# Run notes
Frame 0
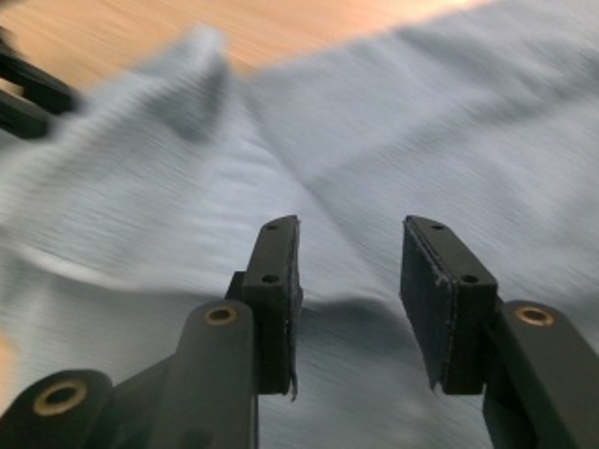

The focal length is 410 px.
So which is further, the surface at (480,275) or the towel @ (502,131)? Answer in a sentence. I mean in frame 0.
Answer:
The more distant is the towel @ (502,131).
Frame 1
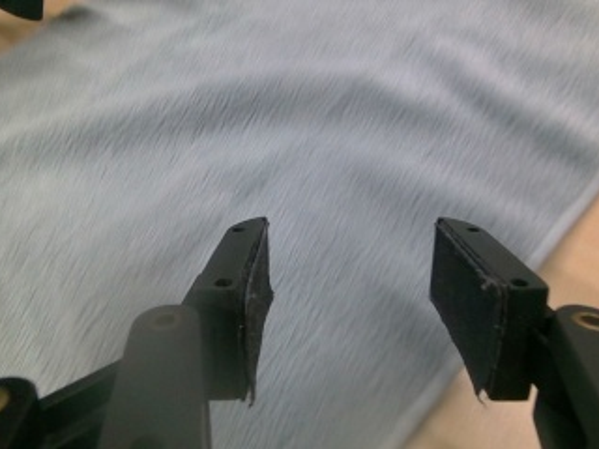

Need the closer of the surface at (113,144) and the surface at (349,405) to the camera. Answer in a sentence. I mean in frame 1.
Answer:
The surface at (349,405) is nearer the lens.
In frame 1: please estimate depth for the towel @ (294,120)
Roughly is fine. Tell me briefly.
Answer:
20 centimeters.
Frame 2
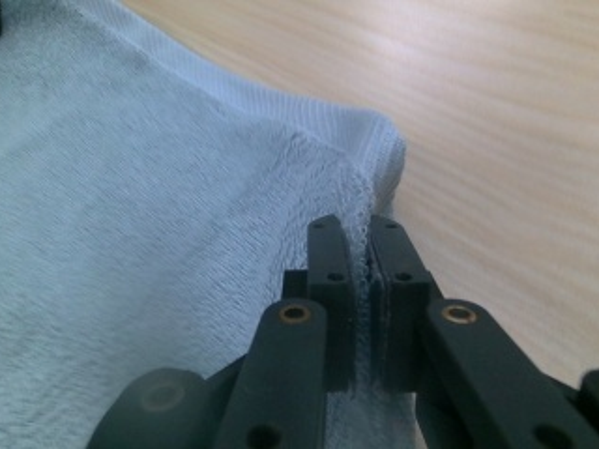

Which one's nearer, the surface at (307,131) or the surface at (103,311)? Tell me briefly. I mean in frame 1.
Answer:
The surface at (103,311), by the look of it.
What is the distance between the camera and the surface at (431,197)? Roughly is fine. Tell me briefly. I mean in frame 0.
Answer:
Around 21 centimeters.
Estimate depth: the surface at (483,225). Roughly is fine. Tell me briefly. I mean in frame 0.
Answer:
Estimated at 19 centimeters.
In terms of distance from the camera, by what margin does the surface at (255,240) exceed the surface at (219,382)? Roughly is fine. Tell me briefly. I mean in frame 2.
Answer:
Close to 7 centimeters.
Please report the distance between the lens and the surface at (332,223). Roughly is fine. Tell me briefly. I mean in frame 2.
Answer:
About 10 centimeters.
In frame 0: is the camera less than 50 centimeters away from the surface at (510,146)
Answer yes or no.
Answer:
yes
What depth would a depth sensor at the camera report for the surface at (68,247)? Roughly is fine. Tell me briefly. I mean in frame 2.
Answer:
About 17 centimeters.
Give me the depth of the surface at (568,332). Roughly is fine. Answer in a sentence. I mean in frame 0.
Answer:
I'd say 6 centimeters.
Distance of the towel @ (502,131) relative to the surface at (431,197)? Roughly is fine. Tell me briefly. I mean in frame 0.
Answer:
Approximately 6 centimeters.
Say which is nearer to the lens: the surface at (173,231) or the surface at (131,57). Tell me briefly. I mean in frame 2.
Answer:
The surface at (173,231), I think.
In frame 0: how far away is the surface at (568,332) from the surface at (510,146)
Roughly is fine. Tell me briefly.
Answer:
Looks like 18 centimeters.
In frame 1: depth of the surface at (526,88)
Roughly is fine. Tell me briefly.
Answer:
Approximately 18 centimeters.
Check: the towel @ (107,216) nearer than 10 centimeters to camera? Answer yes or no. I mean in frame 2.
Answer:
no
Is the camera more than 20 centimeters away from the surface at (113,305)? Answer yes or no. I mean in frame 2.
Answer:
no
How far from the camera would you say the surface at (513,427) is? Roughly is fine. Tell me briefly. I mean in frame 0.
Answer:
6 centimeters, roughly.
